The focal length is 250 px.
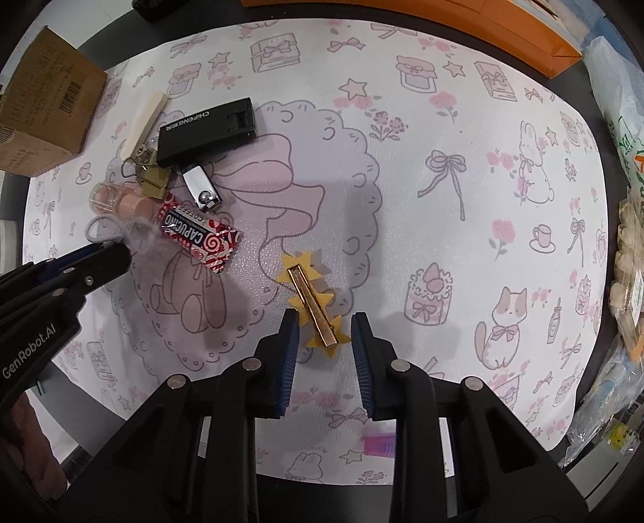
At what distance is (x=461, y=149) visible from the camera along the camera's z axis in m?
0.127

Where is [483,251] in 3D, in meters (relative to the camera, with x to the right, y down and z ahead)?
(0.098, -0.008, 0.125)

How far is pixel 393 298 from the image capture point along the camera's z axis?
5.44 inches

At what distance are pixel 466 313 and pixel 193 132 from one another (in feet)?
0.648

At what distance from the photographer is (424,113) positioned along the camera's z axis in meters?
0.128

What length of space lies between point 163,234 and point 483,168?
216 mm

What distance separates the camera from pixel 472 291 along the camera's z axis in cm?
12.5

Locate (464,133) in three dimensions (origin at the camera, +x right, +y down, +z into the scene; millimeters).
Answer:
(95, -88, 127)

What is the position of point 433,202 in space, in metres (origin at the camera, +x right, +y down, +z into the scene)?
(0.065, -0.036, 0.129)

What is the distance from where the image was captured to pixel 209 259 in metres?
0.142

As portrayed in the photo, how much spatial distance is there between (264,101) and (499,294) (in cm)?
19.5

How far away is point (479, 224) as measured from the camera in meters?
0.126

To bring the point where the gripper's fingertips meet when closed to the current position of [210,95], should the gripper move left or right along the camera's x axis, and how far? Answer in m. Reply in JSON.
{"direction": "left", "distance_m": 0.083}

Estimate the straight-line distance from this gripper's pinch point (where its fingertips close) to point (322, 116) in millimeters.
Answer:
128

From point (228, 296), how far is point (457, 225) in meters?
0.145

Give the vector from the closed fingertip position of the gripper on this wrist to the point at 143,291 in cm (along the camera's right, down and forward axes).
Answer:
(-13.0, -1.8, 1.6)

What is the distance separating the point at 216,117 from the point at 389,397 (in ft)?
0.554

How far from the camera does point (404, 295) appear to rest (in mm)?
137

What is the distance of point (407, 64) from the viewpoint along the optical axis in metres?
0.127

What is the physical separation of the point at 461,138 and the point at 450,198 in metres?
0.046

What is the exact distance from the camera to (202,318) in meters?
0.146
